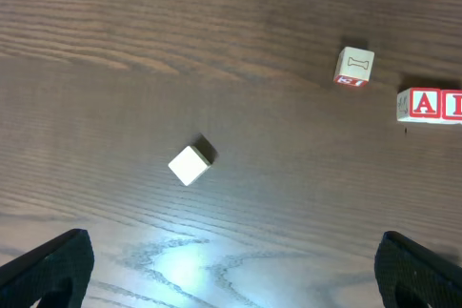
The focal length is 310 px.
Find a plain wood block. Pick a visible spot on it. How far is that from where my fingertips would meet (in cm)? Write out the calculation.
Where the fingertips would meet: pixel (227, 246), depth ~ 9.5 cm
Plain wood block: pixel (189, 164), depth ~ 31.9 cm
Forward = object depth - fingertip depth = 31.9 - 9.5 = 22.4 cm
Right of the fingertips ~ -4.2 cm
Down from the fingertips ~ -0.5 cm
Straight-line distance = sqrt(forward**2 + right**2 + down**2) = sqrt(22.4**2 + (-4.2)**2 + (-0.5)**2) = 22.8 cm
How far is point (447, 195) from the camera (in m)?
0.320
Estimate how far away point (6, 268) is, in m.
0.067
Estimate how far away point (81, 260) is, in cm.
9.1
